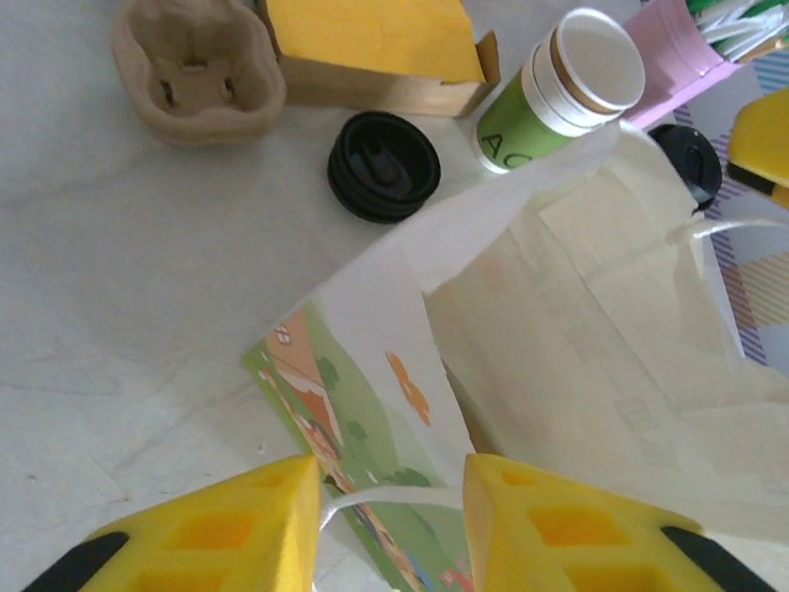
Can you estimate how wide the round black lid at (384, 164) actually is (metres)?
0.087 m, roughly.
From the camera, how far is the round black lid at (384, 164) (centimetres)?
The depth is 40.6 cm.
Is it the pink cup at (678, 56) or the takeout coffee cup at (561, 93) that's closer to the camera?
I'd say the takeout coffee cup.
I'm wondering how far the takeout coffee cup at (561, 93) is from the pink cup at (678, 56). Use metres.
0.158 m
